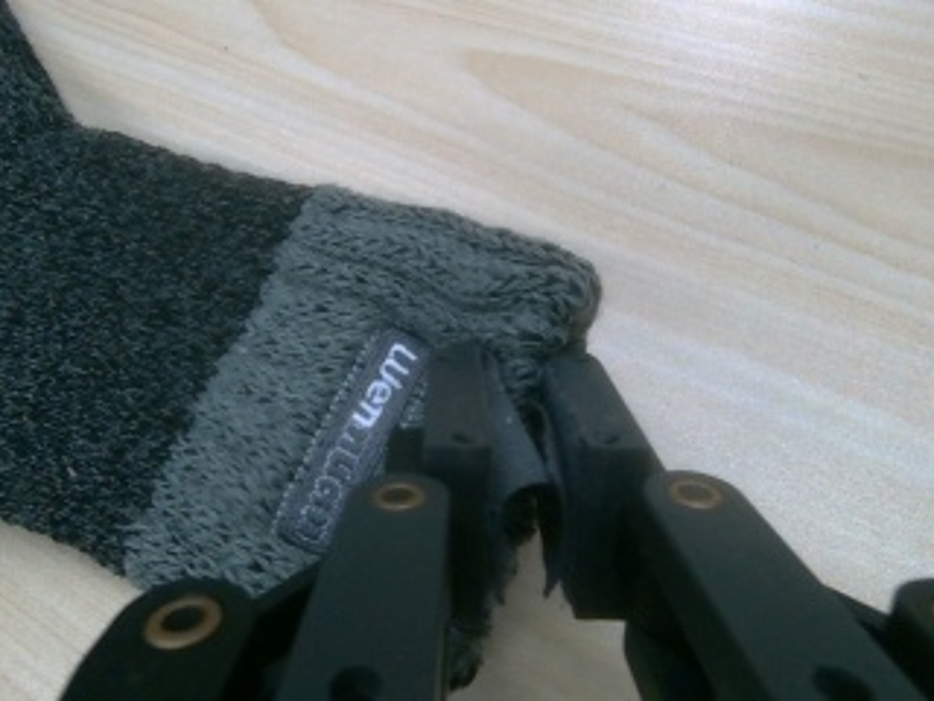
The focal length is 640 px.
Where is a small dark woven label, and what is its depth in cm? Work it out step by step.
Location: (351, 439)
Edges: (297, 544), (408, 338)
Span in pixels = √((408 − 297)² + (544 − 338)²) = 234 px
True span ≈ 3.7 cm
Distance from the camera = focal length × true span ÷ span in pixels = 640 × 3.7 ÷ 234 = 10.1 cm
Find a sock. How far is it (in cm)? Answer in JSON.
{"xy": [97, 334], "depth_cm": 12.5}
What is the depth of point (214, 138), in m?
0.171
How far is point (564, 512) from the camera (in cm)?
7.9
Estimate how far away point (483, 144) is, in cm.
15.4
